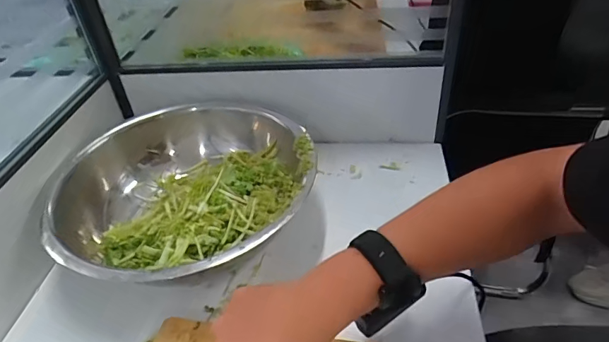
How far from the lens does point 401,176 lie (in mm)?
615

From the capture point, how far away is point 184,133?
581 millimetres

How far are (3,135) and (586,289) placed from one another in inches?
58.33

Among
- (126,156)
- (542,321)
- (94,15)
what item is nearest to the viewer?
(126,156)

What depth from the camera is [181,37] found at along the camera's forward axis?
641mm

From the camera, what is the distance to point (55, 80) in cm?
67.1

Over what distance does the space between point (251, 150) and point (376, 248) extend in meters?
0.318

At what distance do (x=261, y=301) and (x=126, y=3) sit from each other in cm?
46.6

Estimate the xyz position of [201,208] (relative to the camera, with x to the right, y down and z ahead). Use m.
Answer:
(-0.122, 0.044, 0.510)

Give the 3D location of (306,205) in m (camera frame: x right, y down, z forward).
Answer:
(0.002, 0.047, 0.591)

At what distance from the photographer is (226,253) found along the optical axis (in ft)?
1.345

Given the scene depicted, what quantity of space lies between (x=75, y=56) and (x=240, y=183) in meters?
0.337

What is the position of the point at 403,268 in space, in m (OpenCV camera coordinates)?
(0.079, 0.078, 0.340)

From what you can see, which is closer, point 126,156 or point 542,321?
point 126,156

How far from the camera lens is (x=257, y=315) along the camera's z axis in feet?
1.127

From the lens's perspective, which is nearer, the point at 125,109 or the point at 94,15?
the point at 94,15

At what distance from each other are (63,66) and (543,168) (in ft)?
2.165

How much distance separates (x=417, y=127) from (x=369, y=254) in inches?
14.31

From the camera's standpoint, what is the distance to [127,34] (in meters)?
0.621

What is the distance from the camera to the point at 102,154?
0.497 meters

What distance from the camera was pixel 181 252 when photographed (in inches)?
18.03

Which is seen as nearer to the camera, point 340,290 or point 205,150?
point 340,290

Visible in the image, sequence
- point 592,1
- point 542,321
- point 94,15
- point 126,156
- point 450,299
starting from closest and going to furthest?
point 450,299, point 126,156, point 94,15, point 592,1, point 542,321
